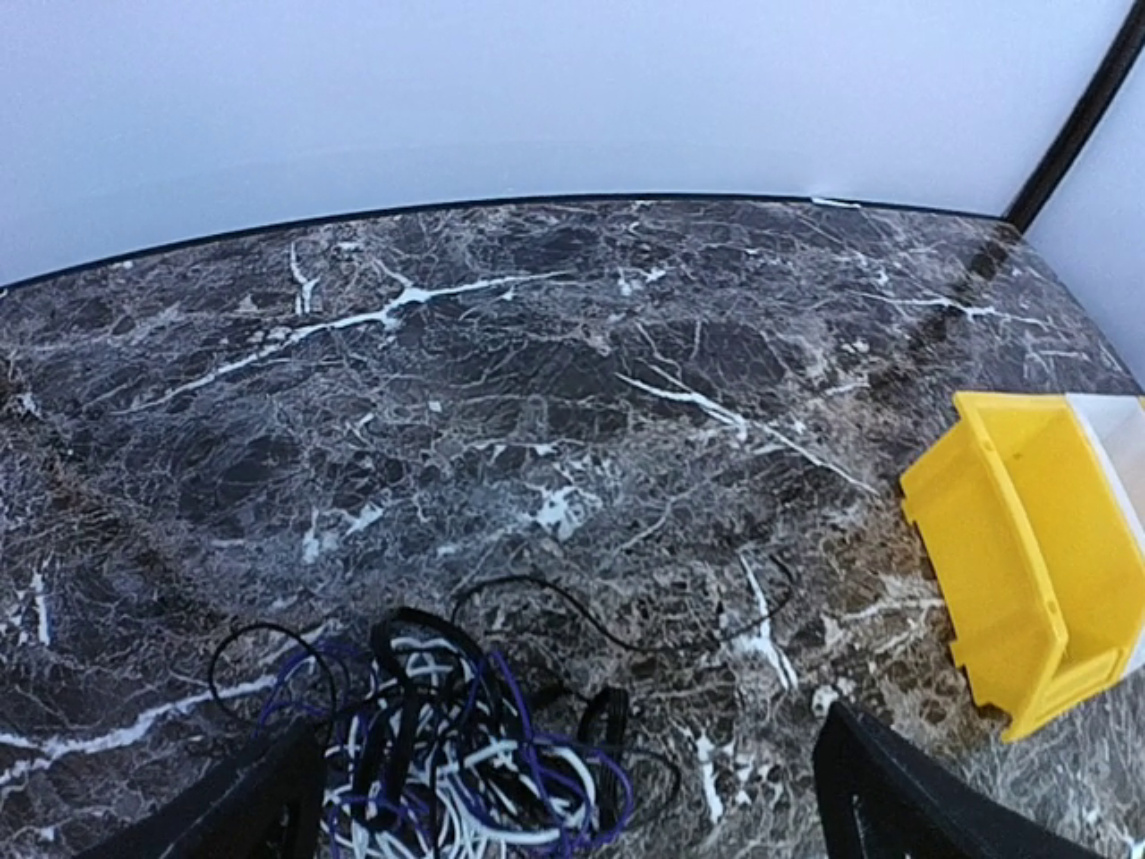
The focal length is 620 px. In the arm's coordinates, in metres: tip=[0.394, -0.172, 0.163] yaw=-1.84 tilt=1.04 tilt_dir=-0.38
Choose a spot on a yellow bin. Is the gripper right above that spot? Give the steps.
Yellow bin: at (1020, 509)
Spot straight below the gripper: (514, 782)
Offset right in the image: about 0.238 m
Offset up in the image: about 0.097 m
Image right, in the arm's axes = (cos(yaw), sin(yaw)) = (cos(-1.84), sin(-1.84)) = (-0.266, -0.964)
Image up, in the arm's axes = (-sin(yaw), cos(yaw)) = (0.964, -0.266)
Move = offset right * image right + offset up * image up = 0.238 * (-0.266, -0.964) + 0.097 * (0.964, -0.266) = (0.030, -0.255) m
Target = tip + move = (0.394, -0.172) + (0.030, -0.255) = (0.424, -0.427) m
Length of the move = sqrt(0.030^2 + (-0.255)^2) = 0.257 m
Lined up (within 0.02 m)? 0.257 >= 0.02, so no
